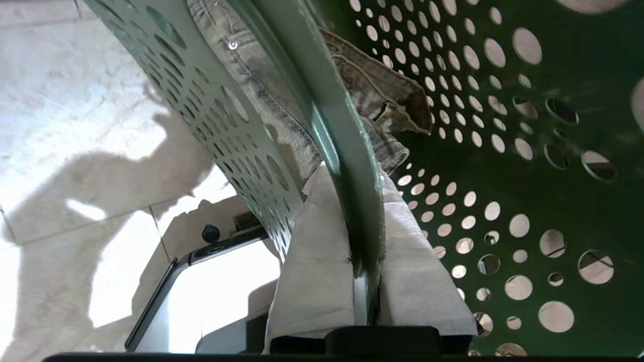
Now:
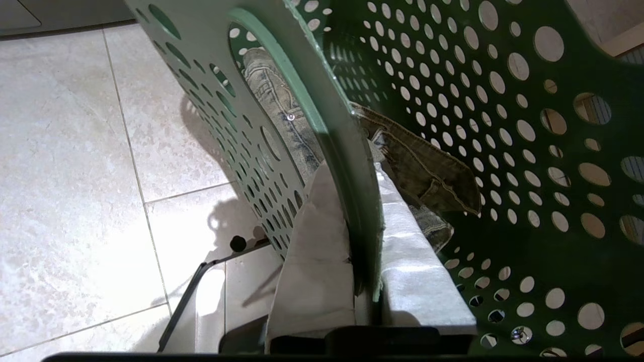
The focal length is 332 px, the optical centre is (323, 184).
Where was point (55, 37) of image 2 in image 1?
out of view
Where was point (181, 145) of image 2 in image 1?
[106, 94]
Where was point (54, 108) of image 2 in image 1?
out of view
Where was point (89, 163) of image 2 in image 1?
out of view
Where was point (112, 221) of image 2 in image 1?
[24, 187]
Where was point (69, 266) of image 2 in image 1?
out of view
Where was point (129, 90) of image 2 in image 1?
[22, 17]
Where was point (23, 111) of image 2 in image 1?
out of view
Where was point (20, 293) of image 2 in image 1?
out of view
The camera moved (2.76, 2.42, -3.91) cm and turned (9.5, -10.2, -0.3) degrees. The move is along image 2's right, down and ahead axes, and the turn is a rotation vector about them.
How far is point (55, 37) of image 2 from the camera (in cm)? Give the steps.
Same point in image 1: out of view, so can't triangulate
Depth ≈ 66.1 cm
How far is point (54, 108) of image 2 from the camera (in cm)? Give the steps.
Same point in image 1: out of view, so can't triangulate
Depth ≈ 64.8 cm
